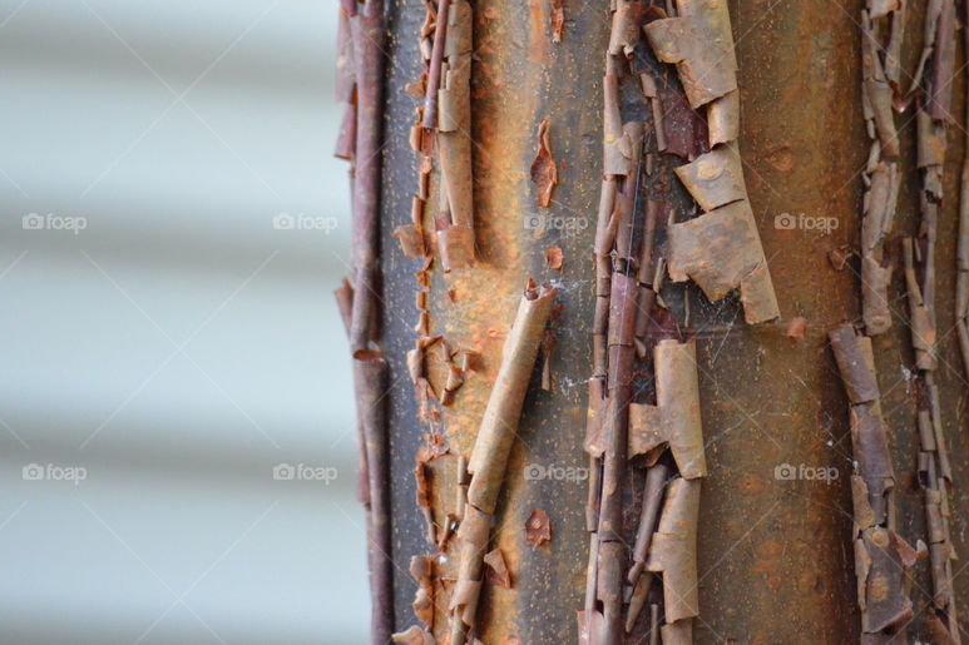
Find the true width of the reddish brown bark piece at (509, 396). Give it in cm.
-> 0.7 centimetres
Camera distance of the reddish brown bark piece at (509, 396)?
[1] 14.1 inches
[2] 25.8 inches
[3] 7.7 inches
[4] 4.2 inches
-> 1
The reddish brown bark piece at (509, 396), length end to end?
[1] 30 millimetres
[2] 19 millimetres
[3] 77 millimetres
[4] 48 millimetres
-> 4
